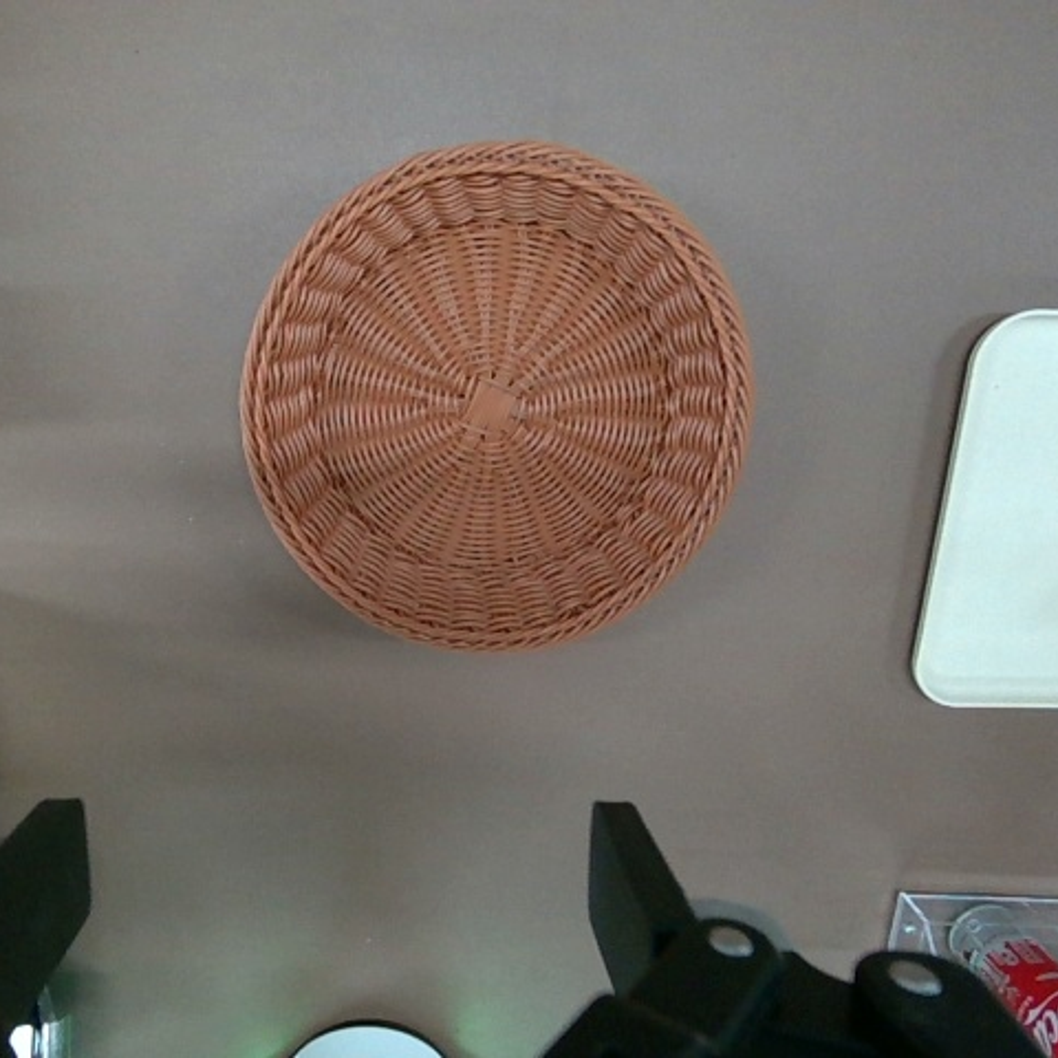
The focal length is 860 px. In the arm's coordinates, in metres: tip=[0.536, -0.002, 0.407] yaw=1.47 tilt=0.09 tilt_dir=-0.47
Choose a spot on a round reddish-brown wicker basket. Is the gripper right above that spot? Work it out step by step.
Round reddish-brown wicker basket: pixel (499, 375)
Spot straight below the gripper: (406, 470)
Offset right in the image ≈ 0.057 m
Offset up in the image ≈ 0.059 m
Image right, in the arm's axes = (cos(yaw), sin(yaw)) = (cos(1.47), sin(1.47)) = (0.101, 0.995)
Image up, in the arm's axes = (-sin(yaw), cos(yaw)) = (-0.995, 0.101)
Move = offset right × image right + offset up × image up = 0.057 × (0.101, 0.995) + 0.059 × (-0.995, 0.101) = (-0.053, 0.063) m
New position = tip + move = (0.536, -0.002) + (-0.053, 0.063) = (0.483, 0.061) m
Length of the move = √((-0.053)² + 0.063²) = 0.082 m
Lined up (within 0.02 m)? 0.082 ≥ 0.02, so no
